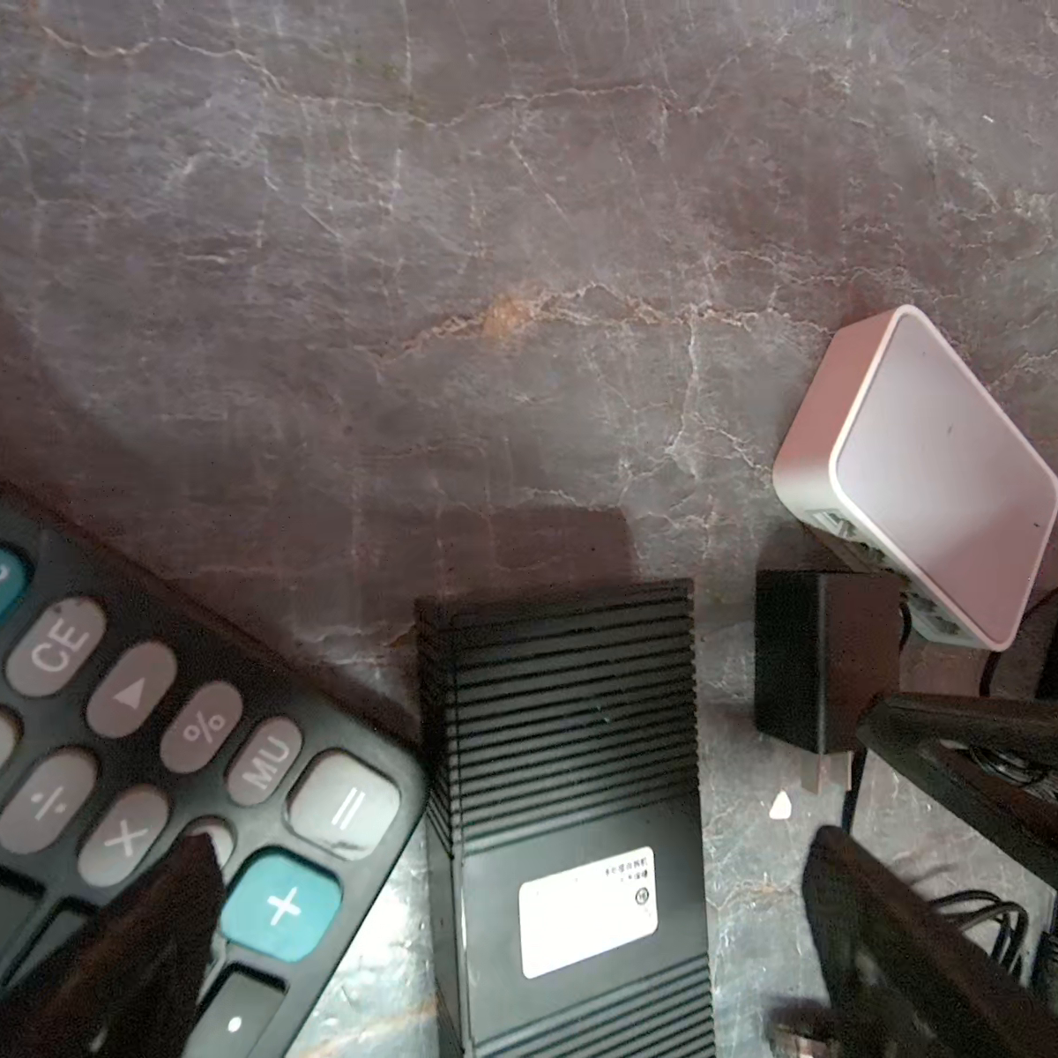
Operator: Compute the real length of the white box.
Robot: Roughly 10.7 cm at its longest.
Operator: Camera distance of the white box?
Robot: 18.8 cm or so.
